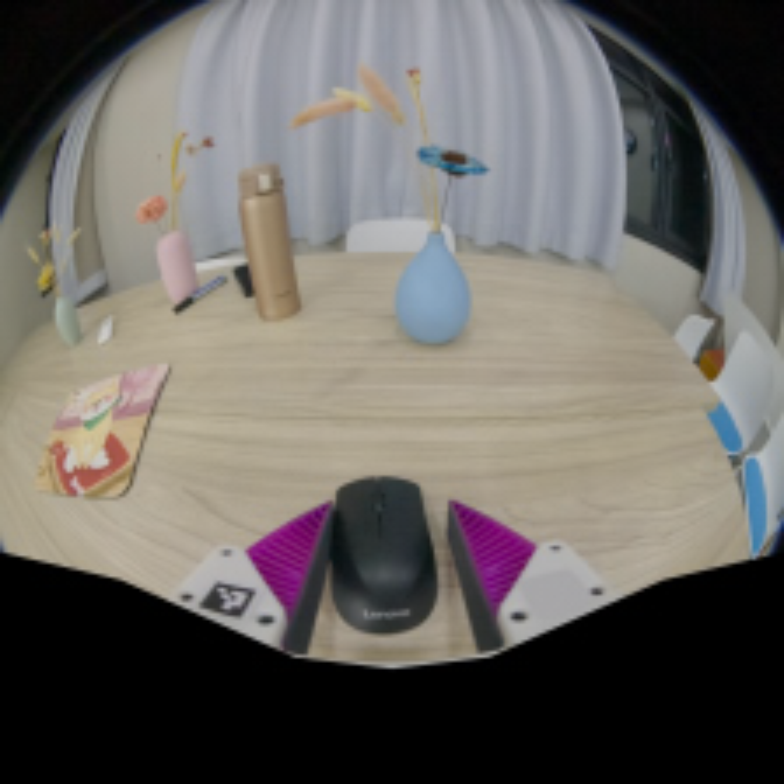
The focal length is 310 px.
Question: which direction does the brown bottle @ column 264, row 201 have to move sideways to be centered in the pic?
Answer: Right.

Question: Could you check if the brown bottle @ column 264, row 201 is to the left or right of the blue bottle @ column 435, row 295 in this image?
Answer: Left.

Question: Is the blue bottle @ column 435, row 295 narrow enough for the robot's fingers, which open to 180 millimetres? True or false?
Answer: True.

